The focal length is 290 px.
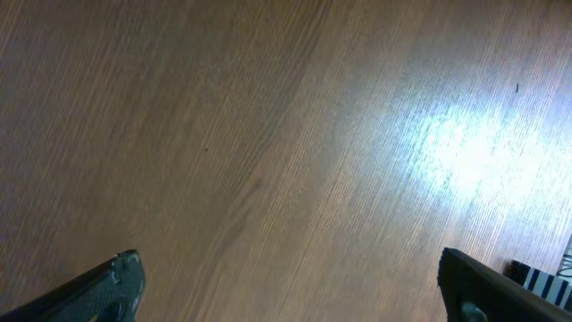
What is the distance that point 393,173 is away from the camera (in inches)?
12.74

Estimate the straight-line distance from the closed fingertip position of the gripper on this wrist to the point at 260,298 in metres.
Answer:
0.243

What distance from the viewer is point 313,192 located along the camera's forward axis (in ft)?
1.028

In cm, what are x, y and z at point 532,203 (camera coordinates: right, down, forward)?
(30.1, 5.3, 34.7)

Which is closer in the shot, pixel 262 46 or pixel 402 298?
pixel 262 46

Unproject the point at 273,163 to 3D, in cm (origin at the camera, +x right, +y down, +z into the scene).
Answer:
(-1.0, 0.4, 30.8)

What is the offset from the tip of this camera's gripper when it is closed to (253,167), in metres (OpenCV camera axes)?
(-0.031, -0.027, 0.211)

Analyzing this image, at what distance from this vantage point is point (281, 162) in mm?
309

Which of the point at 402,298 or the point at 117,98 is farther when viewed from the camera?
the point at 402,298

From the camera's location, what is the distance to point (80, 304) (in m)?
0.067

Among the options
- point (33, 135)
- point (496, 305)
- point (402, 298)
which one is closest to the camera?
point (496, 305)

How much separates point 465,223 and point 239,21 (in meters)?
0.340

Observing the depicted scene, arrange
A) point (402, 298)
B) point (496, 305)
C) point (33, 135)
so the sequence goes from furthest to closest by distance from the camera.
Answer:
point (402, 298) > point (33, 135) > point (496, 305)

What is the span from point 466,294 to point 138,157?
11.52 inches

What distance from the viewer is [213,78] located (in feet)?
0.982

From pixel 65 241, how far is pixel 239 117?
21.2 cm

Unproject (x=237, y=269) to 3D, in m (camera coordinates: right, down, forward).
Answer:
(-0.049, 0.116, 0.305)

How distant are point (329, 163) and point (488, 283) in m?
0.245

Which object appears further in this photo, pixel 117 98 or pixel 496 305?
pixel 117 98

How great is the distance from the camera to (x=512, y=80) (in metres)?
0.339

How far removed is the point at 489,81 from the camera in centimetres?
33.6

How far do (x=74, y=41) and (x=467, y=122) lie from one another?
16.89 inches

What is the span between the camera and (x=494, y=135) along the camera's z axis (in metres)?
0.338

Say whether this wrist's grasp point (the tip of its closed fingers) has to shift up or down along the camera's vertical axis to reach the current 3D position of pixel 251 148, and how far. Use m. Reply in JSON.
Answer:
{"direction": "up", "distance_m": 0.046}

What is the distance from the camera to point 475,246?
33.8 centimetres

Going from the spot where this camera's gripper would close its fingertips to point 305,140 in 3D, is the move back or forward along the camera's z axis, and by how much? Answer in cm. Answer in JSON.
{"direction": "forward", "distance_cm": 21.7}

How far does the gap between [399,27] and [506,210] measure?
0.820ft
